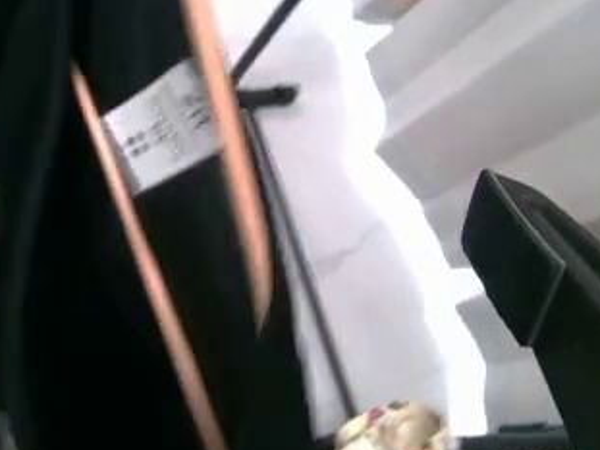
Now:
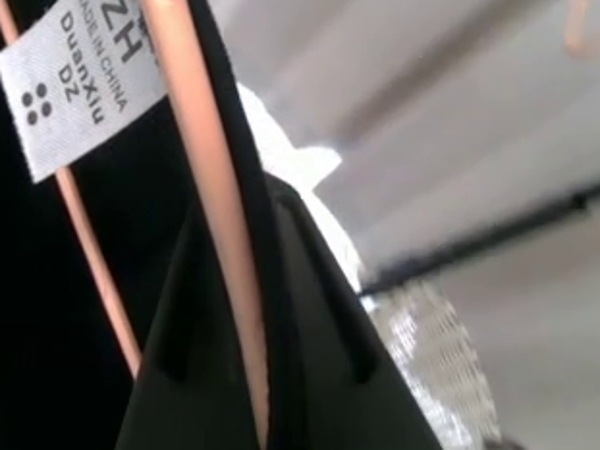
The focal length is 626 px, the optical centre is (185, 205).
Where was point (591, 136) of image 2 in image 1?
out of view
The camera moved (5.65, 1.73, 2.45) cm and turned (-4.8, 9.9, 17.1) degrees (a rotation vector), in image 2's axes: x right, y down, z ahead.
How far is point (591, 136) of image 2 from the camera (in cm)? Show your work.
Same point in image 1: out of view, so can't triangulate
Estimated depth: about 93.0 cm
